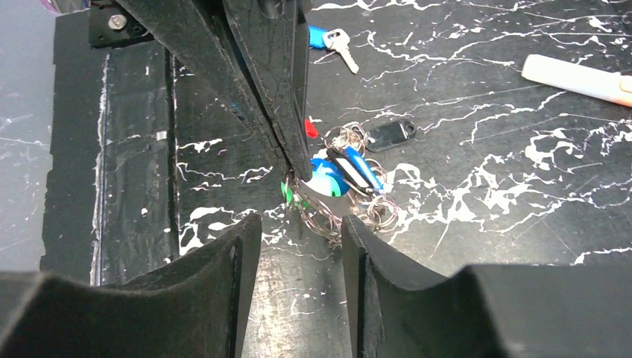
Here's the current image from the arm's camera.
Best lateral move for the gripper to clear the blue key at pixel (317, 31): left.
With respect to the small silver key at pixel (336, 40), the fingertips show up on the left side of the frame.
